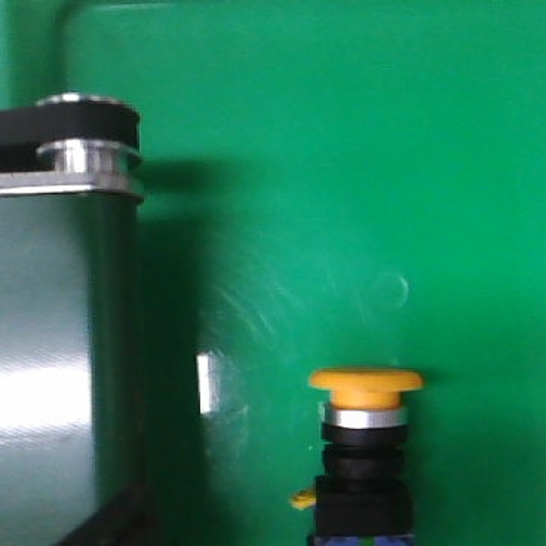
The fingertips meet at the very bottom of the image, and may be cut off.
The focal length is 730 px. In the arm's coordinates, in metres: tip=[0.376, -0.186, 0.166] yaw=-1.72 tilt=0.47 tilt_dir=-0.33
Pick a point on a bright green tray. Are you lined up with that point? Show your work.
Bright green tray: at (499, 196)
Where the gripper would land: (346, 476)
Gap right in the image ~ 0.063 m
Gap up in the image ~ 0.101 m
Image right, in the arm's axes = (cos(yaw), sin(yaw)) = (cos(-1.72), sin(-1.72)) = (-0.149, -0.989)
Image up, in the arm's axes = (-sin(yaw), cos(yaw)) = (0.989, -0.149)
Move = gap right * image right + gap up * image up = 0.063 * (-0.149, -0.989) + 0.101 * (0.989, -0.149) = (0.091, -0.077) m
Goal = tip + move = (0.376, -0.186) + (0.091, -0.077) = (0.467, -0.263) m
Distance to move = sqrt(0.091**2 + (-0.077)**2) = 0.119 m
Lined up (within 0.02 m)? 0.119 >= 0.02, so no
